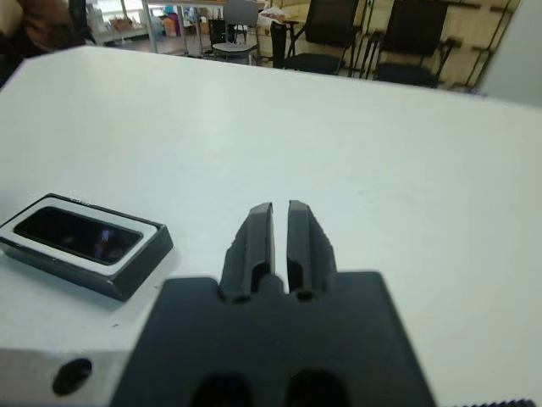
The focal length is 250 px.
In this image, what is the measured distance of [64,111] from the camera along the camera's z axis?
14.67 inches

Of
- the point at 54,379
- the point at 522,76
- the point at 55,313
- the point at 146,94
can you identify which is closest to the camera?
the point at 54,379

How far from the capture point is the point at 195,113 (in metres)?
0.379

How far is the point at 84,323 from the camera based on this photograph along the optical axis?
0.139 metres

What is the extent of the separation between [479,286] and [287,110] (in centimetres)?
34.4

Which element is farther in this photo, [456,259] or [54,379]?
[456,259]

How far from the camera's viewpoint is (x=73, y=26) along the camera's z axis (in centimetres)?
177.2

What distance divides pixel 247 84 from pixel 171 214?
396 millimetres

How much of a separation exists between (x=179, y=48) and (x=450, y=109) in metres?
4.761

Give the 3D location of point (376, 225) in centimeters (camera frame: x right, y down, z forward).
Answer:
(7.9, 0.6, 20.6)

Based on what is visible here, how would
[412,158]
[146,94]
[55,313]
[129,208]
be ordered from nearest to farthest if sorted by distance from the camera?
[55,313], [129,208], [412,158], [146,94]

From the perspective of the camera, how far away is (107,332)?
13.6 centimetres

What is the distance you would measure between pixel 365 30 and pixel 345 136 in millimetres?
2515

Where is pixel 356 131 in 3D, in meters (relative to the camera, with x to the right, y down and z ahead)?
(0.107, -0.120, 0.350)

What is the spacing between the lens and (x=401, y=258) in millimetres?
180

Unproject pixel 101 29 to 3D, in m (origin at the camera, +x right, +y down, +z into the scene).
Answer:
(-2.885, -3.047, 3.958)

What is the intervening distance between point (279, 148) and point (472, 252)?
21.6 cm

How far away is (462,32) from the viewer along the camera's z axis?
2.063 metres

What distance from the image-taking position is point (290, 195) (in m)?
0.233

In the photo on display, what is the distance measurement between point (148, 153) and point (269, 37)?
2.721 meters

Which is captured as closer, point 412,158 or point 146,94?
point 412,158

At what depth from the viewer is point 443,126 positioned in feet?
1.240

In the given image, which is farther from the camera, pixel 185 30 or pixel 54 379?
pixel 185 30
